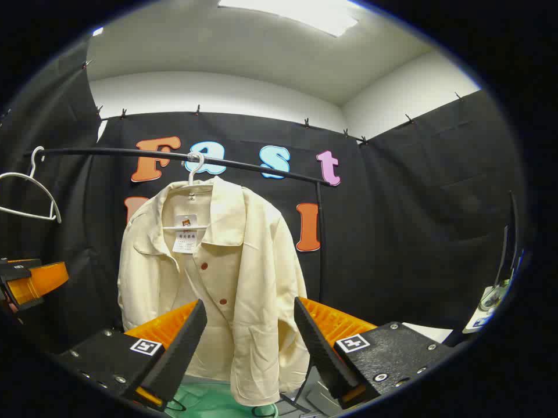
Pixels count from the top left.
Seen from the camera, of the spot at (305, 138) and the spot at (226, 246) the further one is the spot at (305, 138).
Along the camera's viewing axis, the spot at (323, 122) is 193.6 centimeters out.
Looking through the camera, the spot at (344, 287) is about 110.1 centimeters away.
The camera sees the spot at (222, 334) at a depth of 31.4 centimeters.
